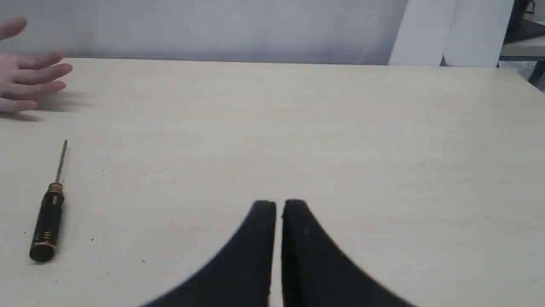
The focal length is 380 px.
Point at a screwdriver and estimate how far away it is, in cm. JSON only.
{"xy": [47, 221], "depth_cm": 32.4}
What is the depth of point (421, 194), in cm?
40.6
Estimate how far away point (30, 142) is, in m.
0.43
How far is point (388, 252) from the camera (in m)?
0.34
